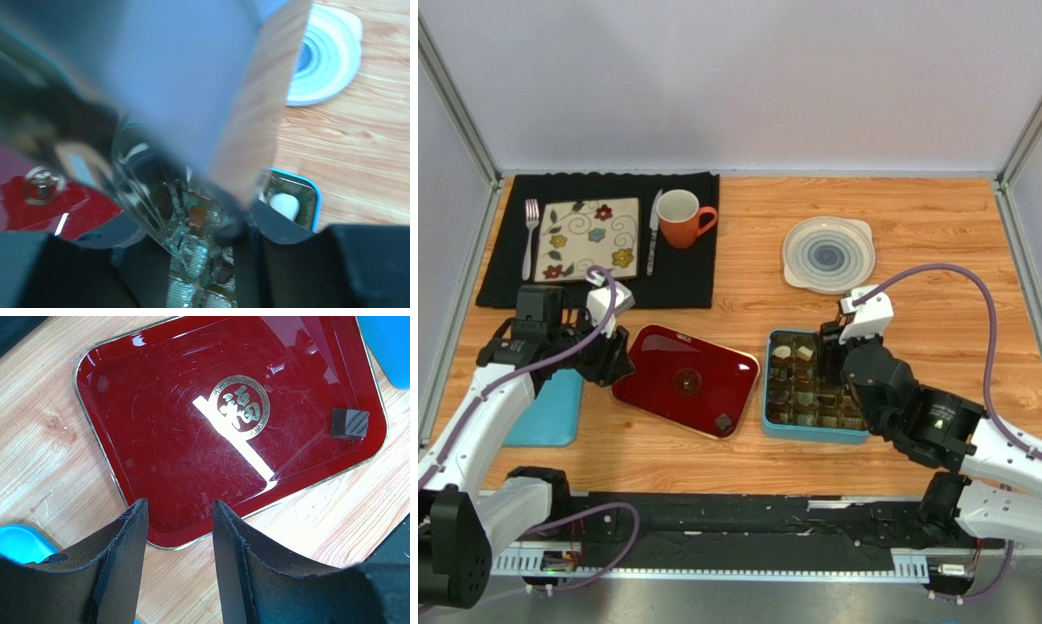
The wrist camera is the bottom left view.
| the red tray near [115, 412] forward separation from the jaw tips along the tool axis | 9.9 centimetres |
| the red tray near [115, 412] lateral side relative to the gripper | Left |
